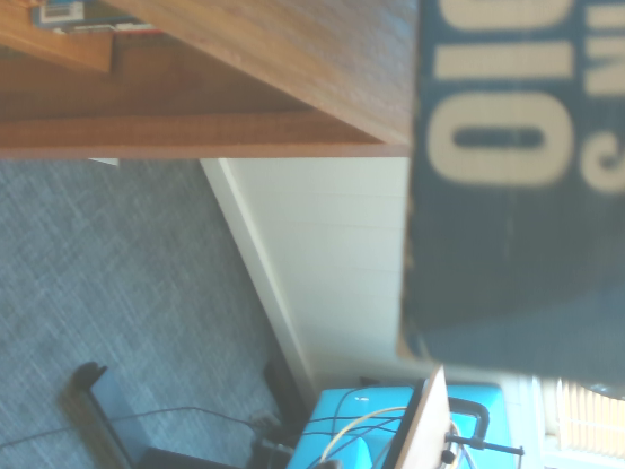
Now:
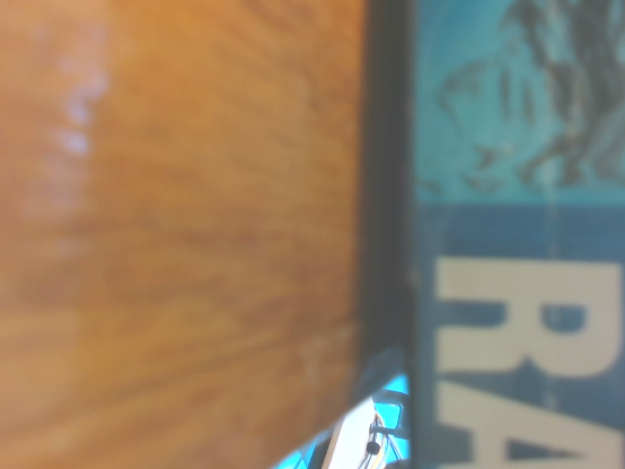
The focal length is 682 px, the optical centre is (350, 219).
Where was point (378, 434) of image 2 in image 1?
[457, 444]
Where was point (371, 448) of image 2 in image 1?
[450, 457]
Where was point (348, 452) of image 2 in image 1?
[425, 456]
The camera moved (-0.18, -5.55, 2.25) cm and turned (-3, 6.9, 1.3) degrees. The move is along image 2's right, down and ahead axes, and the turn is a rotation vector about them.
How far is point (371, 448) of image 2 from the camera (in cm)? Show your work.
In image 1: (450, 457)
Lens distortion: small
Without the rotation = (450, 457) rotated by (3, -6.9, -1.3) degrees = (371, 414)
Disparity in y = 414 - 448 = -34 px
Pixels from centre = 414 - 219 = 195 px
Depth = (focal length * move down - pixels from centre * move ahead) / disparity = (682 * (-5.55) - 195 * 2.25) / (-34) = (-3785.1 - 438.75) / (-34) = -4223.85 / (-34) = 124.2 cm
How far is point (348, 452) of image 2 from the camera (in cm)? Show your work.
In image 1: (425, 456)
Lens distortion: small
Without the rotation = (425, 456) rotated by (3, -6.9, -1.3) degrees = (347, 414)
Disparity in y = 414 - 452 = -38 px
Pixels from centre = 414 - 219 = 195 px
Depth = (focal length * move down - pixels from centre * move ahead) / disparity = (682 * (-5.55) - 195 * 2.25) / (-38) = (-3785.1 - 438.75) / (-38) = -4223.85 / (-38) = 111.2 cm
